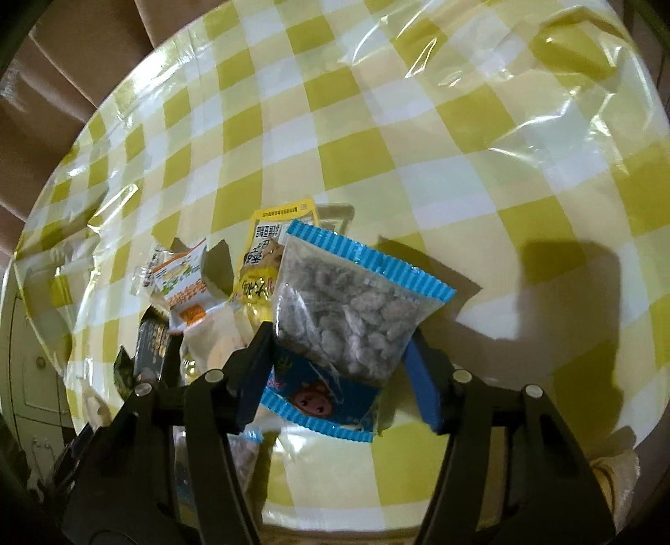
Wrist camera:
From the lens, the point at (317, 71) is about 24.2 centimetres away.
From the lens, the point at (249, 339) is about 14.4 centimetres away.
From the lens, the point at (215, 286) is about 18.8 centimetres away.
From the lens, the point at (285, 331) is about 10.5 centimetres away.
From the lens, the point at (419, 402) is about 7.8 centimetres away.
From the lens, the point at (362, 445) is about 11.7 centimetres away.
